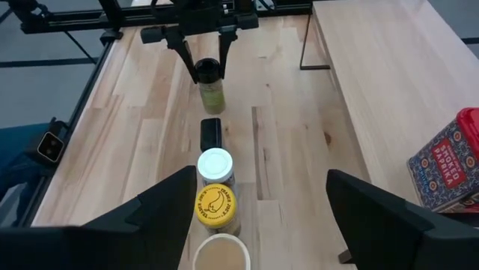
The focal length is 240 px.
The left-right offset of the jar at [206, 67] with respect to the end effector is 6.8 cm left.
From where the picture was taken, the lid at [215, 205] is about 27.3 cm away.
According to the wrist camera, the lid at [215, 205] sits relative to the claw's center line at 11.3 cm down.
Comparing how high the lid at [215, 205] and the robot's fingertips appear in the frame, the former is lower.
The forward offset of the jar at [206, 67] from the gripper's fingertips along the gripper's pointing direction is 33.5 cm.
